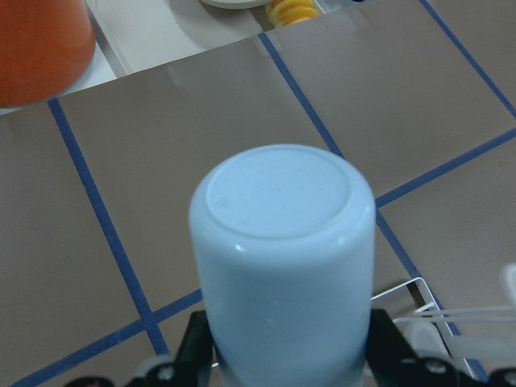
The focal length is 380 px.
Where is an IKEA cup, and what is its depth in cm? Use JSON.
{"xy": [283, 241], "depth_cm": 9.6}
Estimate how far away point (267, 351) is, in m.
0.115
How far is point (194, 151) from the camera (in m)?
0.375
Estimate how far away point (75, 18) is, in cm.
41.1
